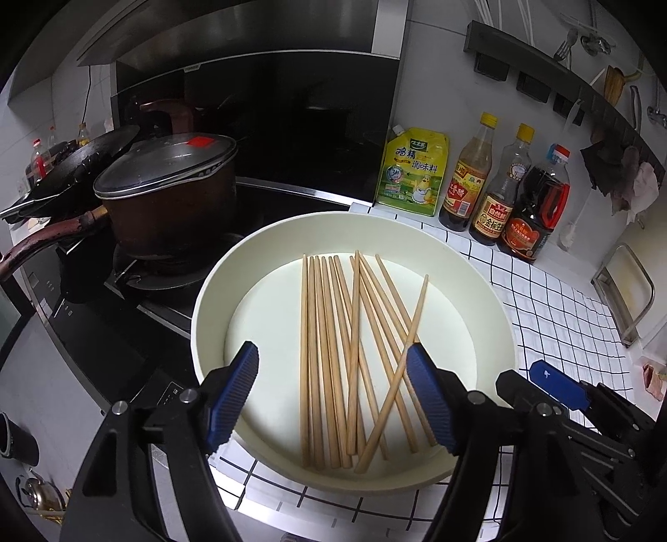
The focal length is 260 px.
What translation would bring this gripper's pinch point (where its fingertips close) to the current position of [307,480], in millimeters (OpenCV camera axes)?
(-14, 76, -22)

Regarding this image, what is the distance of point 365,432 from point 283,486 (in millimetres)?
85

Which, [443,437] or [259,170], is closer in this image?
[443,437]

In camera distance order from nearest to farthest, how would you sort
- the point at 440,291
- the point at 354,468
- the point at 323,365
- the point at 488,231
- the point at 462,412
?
the point at 462,412, the point at 354,468, the point at 323,365, the point at 440,291, the point at 488,231

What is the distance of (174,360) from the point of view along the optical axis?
227mm

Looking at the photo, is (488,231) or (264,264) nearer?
(264,264)

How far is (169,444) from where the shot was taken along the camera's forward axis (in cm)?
4.9

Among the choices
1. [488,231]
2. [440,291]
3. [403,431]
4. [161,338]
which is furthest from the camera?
[488,231]

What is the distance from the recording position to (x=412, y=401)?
0.664 feet

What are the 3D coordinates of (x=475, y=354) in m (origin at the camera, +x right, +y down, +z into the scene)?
(0.158, 0.083, 0.242)

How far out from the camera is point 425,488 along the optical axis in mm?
158

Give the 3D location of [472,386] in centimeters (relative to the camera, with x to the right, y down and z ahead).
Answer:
(14.2, 10.9, 21.6)

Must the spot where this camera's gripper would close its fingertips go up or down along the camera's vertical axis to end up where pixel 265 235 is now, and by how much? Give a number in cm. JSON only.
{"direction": "up", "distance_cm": 8.3}

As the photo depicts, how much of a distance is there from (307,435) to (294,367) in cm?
6.4

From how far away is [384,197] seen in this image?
1.647ft

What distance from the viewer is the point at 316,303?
273mm

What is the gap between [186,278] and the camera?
0.847 ft

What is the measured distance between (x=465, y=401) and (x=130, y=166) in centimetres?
32.8

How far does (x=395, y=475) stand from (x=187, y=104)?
0.45m

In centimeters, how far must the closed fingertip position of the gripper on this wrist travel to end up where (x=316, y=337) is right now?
11.4

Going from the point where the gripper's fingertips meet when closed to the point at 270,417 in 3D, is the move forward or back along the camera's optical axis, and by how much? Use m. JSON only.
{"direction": "forward", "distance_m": 0.053}

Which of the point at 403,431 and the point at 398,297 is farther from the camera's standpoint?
the point at 398,297

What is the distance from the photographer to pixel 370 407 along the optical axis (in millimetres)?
198

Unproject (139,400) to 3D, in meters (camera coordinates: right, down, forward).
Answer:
(-0.201, 0.125, 0.187)

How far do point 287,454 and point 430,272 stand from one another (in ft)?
0.85

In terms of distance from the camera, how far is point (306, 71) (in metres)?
0.34

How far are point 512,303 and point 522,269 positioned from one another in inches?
3.66
